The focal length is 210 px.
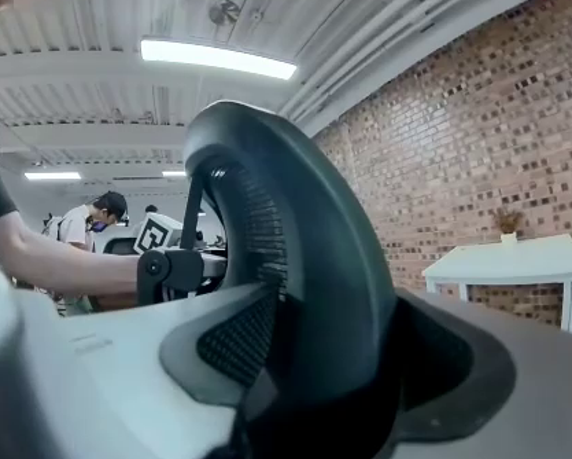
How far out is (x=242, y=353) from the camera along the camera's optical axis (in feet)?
0.290

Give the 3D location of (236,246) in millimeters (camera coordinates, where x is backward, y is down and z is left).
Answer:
(-159, 13, 36)

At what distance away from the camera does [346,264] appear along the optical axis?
0.081 meters

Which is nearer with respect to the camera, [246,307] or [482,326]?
[482,326]

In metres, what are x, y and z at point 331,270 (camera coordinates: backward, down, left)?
(-0.085, 0.017, -0.018)

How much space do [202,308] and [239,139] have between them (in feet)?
0.257

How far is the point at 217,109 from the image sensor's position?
0.109 meters

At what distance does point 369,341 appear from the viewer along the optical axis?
0.082 metres

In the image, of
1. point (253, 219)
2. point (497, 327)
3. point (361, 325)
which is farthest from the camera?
point (253, 219)

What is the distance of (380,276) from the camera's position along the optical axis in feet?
0.259

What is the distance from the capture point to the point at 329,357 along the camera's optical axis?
94mm

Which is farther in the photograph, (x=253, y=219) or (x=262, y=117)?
(x=253, y=219)

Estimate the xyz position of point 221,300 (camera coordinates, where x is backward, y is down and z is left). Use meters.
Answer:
(-0.087, 0.029, 0.026)

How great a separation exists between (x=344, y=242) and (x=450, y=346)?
2.16 inches

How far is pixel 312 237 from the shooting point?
87mm

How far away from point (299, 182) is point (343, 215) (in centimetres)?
2.3

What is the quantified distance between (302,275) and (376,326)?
0.039 m

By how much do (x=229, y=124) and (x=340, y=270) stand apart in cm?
9.2

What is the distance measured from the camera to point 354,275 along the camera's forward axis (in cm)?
8.0

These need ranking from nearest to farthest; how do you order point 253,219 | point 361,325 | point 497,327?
point 497,327
point 361,325
point 253,219

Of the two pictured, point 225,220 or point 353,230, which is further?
point 225,220

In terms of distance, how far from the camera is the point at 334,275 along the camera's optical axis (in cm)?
8.5

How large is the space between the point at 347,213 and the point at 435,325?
0.174 feet
